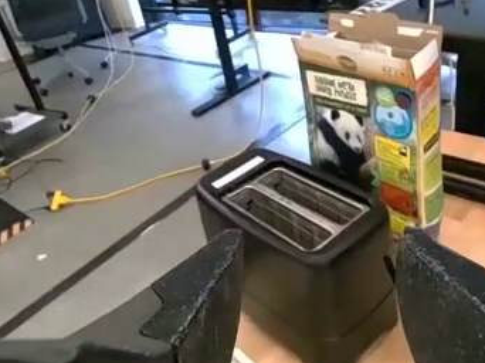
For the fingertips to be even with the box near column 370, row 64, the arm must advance 356 mm.
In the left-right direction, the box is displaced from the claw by 84 mm to the right.
